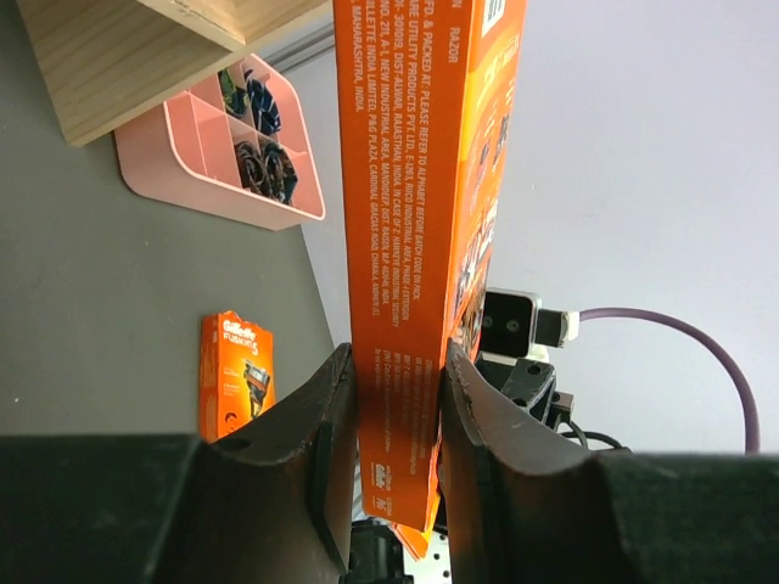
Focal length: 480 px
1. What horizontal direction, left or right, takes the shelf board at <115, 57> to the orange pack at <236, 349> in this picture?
Right.
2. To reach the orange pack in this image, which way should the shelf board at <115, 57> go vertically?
Down.
